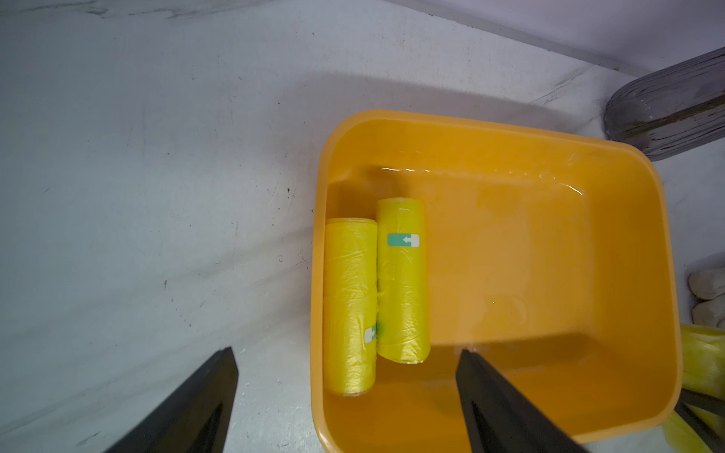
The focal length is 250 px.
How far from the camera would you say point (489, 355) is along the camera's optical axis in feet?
0.883

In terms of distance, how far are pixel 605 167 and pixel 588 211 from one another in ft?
0.213

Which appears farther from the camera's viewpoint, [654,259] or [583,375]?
[583,375]

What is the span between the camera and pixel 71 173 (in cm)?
21.0

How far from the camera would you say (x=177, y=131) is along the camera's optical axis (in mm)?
230

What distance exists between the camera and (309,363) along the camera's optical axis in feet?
0.764

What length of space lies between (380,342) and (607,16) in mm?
471

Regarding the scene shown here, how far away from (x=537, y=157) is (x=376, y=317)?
22.1 centimetres

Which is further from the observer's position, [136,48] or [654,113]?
[654,113]

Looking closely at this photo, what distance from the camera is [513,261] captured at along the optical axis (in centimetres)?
28.7

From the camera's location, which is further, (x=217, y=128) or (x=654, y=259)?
(x=654, y=259)

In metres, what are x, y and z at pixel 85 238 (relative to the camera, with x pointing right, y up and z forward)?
(-0.225, -0.012, 0.208)

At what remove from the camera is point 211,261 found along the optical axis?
0.737ft

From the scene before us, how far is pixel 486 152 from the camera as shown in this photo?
249mm

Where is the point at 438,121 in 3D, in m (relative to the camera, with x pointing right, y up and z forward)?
(0.065, 0.077, 0.207)

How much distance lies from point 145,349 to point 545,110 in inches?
19.25

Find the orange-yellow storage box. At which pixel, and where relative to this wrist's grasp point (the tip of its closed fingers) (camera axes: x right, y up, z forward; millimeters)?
[549, 255], offset (225, 15, 203)

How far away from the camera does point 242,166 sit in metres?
0.238
